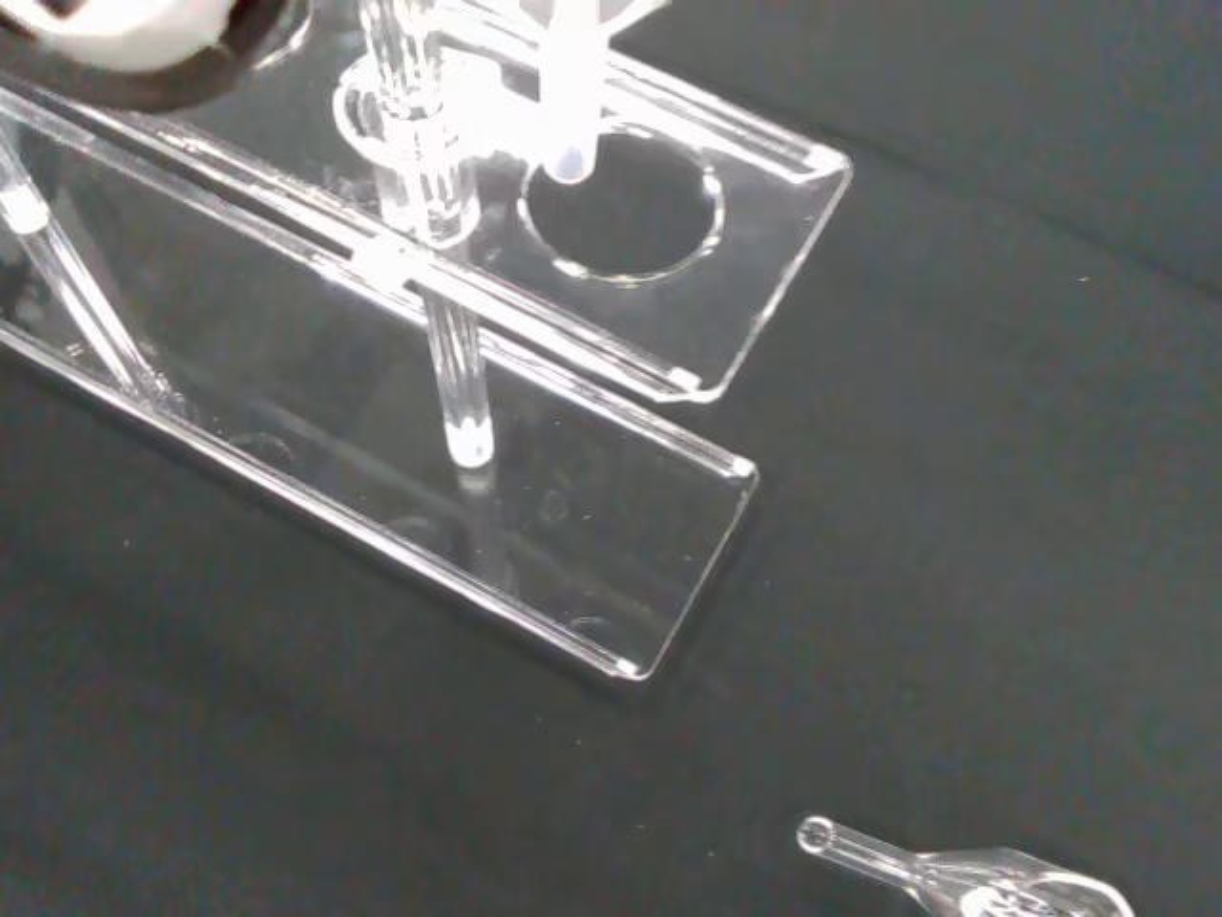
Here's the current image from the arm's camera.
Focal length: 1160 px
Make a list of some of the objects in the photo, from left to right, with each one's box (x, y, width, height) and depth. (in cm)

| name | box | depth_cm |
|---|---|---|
| clear glass tube | [0, 132, 174, 275] | 48.0 |
| clear glass tube | [798, 816, 336, 101] | 37.0 |

